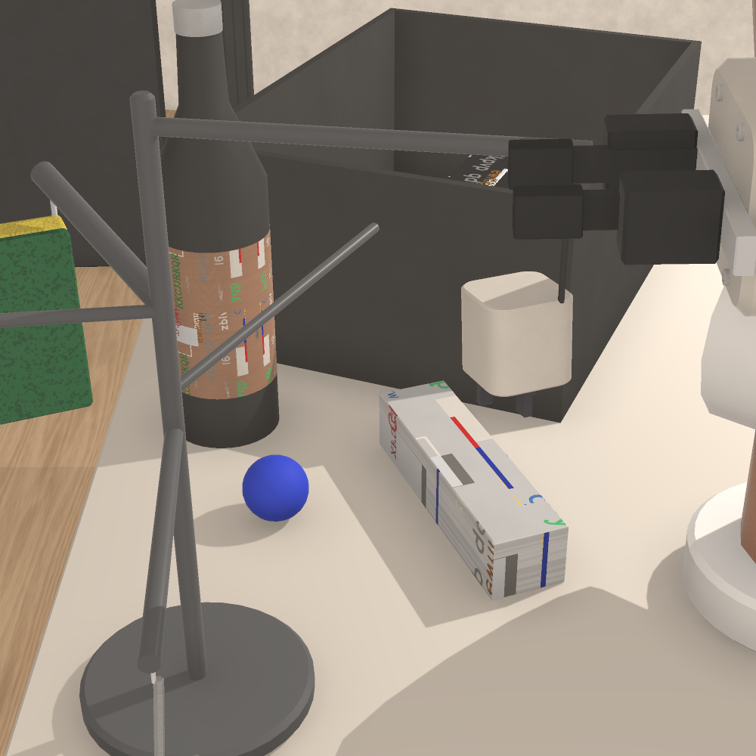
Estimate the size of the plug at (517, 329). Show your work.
True span ≈ 6.2 cm
Edge pixels: (517, 272), (517, 411)
Apparent span = 411 - 272 = 139 px
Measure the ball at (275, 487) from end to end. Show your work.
True span ≈ 4.2 cm
Edge pixels: (275, 454), (275, 521)
Apparent span = 521 - 454 = 67 px
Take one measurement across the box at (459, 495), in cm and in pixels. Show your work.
True span ≈ 6.2 cm
Edge pixels: (432, 516), (510, 459)
Apparent span = sqrt((510 - 432)^2 + (516 - 459)^2) = 97 px
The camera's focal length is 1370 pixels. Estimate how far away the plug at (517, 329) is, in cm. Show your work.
Depth = focal length * true span / apparent span = 1370 * 6.2 / 139 = 61.1 cm
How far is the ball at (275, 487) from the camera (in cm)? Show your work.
Depth = focal length * true span / apparent span = 1370 * 4.2 / 67 = 85.9 cm
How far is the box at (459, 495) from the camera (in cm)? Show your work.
Depth = focal length * true span / apparent span = 1370 * 6.2 / 97 = 87.6 cm
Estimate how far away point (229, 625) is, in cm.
77.1
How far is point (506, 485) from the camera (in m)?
0.84
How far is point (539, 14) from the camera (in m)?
3.72
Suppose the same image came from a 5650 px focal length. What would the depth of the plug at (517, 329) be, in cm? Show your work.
Depth = focal length * true span / apparent span = 5650 * 6.2 / 139 = 252.0 cm
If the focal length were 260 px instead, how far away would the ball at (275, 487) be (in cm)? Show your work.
Depth = focal length * true span / apparent span = 260 * 4.2 / 67 = 16.3 cm
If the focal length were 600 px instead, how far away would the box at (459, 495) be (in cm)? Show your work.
Depth = focal length * true span / apparent span = 600 * 6.2 / 97 = 38.4 cm
